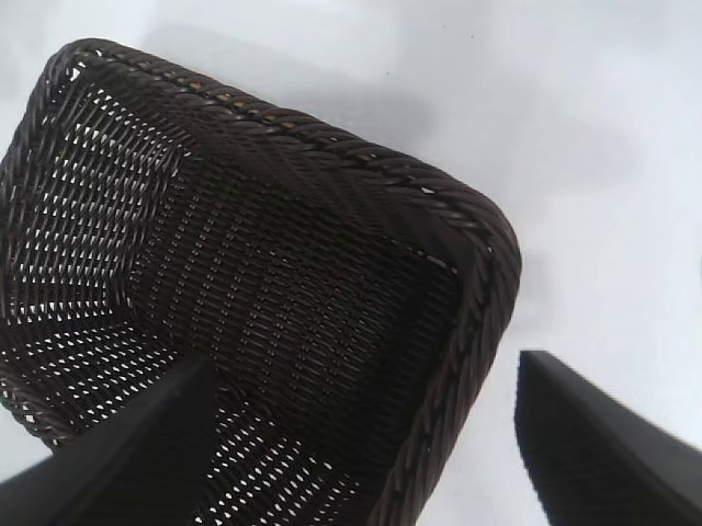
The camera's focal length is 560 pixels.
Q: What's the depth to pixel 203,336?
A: 341 mm.
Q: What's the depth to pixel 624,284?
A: 269 mm.
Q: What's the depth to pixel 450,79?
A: 326 mm.
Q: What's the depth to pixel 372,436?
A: 291 mm.
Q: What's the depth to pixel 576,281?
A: 277 mm.
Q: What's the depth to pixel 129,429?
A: 88 mm.
